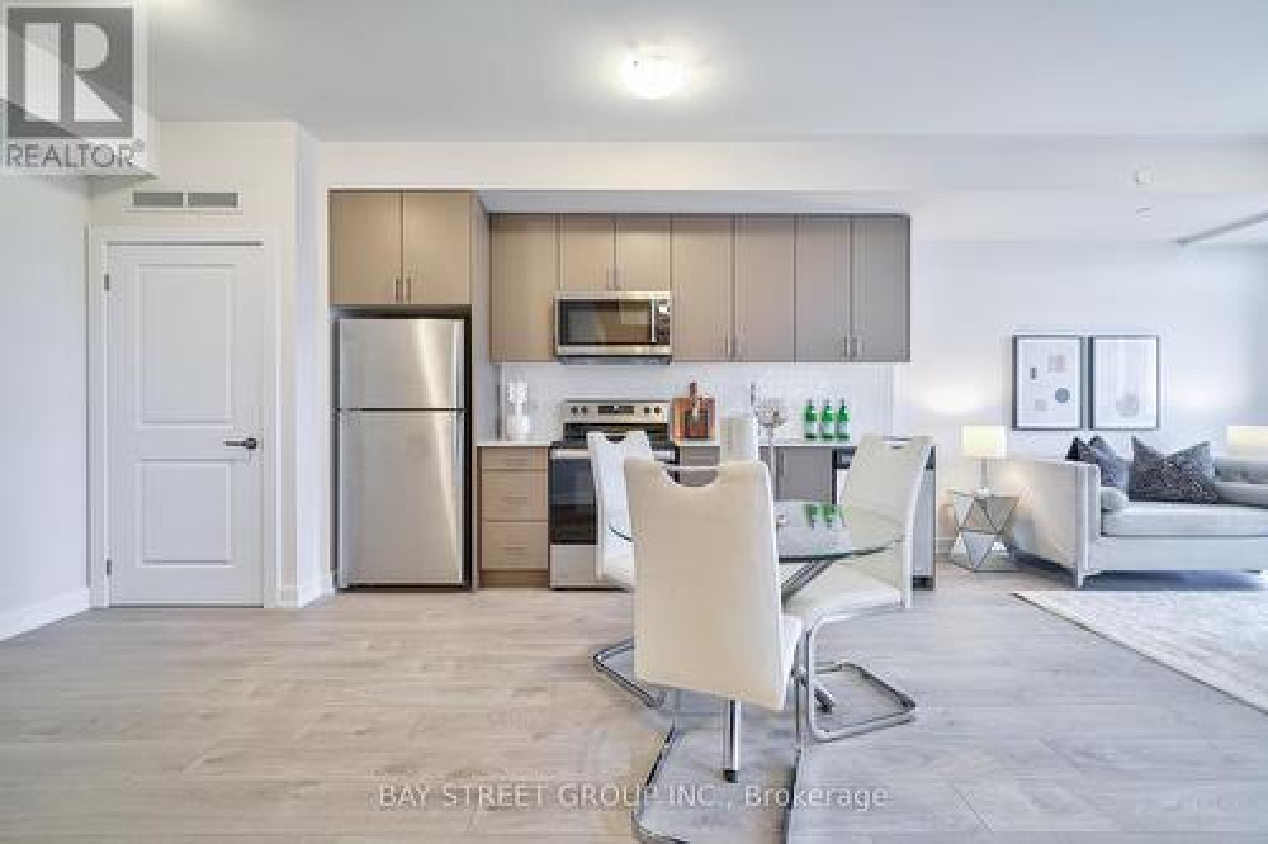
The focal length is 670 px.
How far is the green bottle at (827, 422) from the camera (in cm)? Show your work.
Endpoints: (827, 399), (827, 440)
True size: about 28.5 cm
Size in the image = 440 - 399 = 41 px
Depth = focal length * true size / size in the image = 670 * 28.5 / 41 = 465.7 cm
